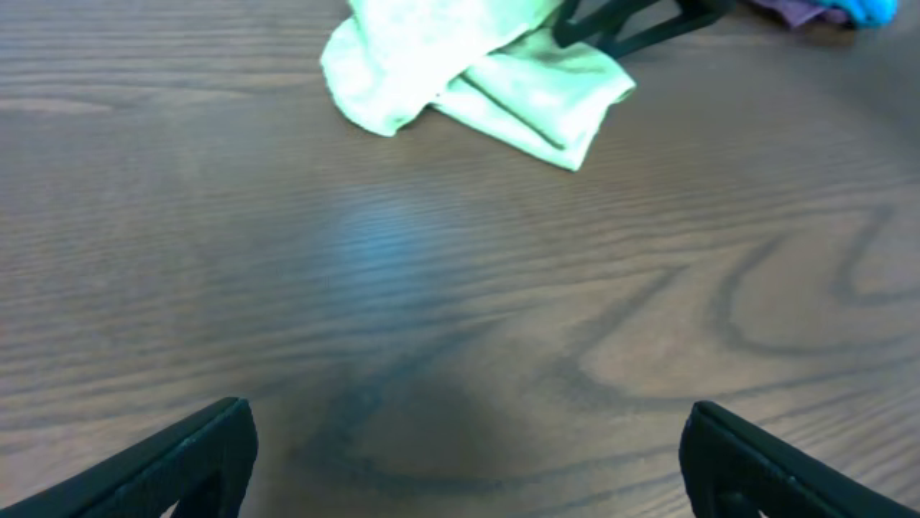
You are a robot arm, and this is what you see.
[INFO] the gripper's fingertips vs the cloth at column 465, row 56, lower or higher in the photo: lower
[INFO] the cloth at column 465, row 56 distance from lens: 11.6 in
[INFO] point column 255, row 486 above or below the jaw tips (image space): below
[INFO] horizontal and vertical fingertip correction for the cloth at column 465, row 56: right 0.0 in, then up 2.3 in
